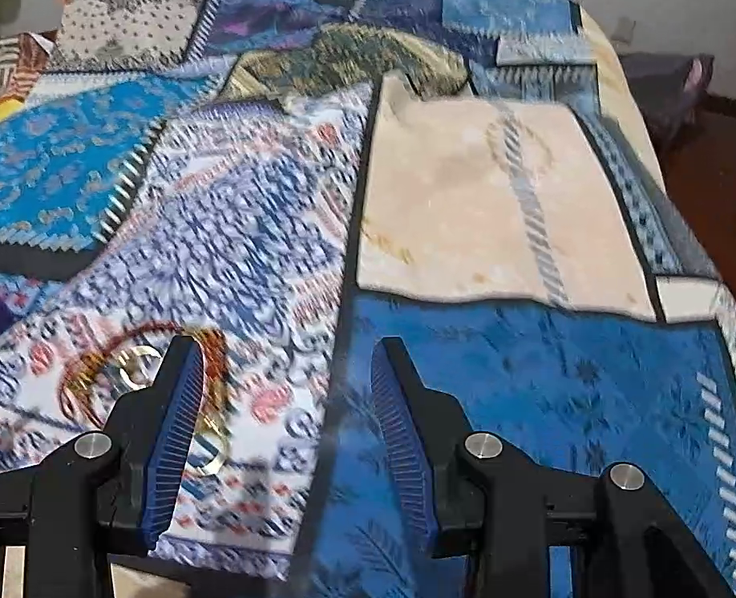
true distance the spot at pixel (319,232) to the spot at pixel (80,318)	5.0 inches
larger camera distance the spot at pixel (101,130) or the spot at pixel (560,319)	the spot at pixel (101,130)
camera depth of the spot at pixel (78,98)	15.3 inches
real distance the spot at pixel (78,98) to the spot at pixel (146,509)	18.1 inches
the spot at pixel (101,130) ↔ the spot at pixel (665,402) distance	17.0 inches
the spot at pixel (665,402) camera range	8.0 inches
